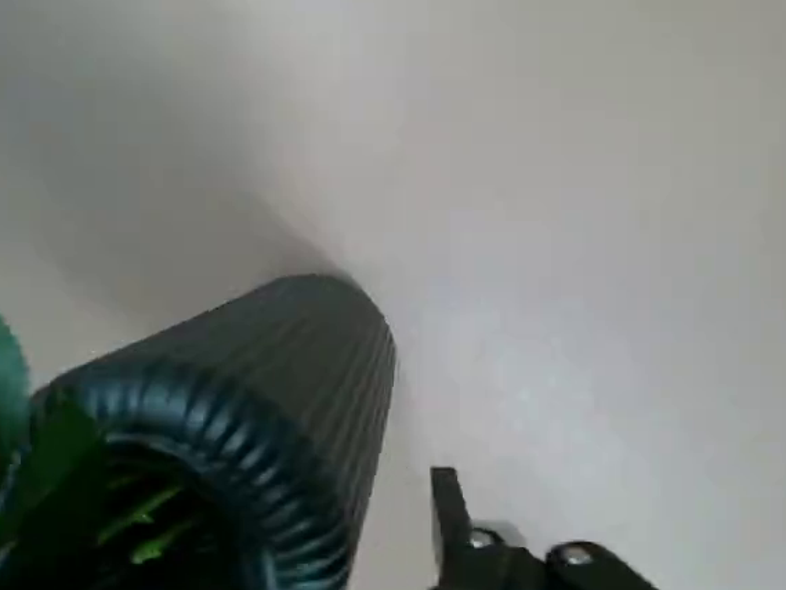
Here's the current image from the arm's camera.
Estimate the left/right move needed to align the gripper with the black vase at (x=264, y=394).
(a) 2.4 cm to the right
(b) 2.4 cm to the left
b

